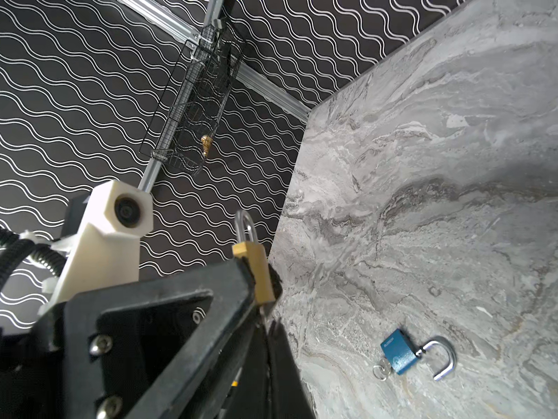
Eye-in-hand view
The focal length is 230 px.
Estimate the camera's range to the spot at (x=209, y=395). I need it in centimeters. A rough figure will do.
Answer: Depth: 10 cm.
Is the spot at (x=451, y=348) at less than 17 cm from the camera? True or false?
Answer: false
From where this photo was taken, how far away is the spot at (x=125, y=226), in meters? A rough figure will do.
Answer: About 0.14 m.
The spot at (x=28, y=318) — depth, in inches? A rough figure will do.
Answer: Around 19 in.
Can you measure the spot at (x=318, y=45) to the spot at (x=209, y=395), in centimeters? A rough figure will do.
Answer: The distance is about 72 cm.
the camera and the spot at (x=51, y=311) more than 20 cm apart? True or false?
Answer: false
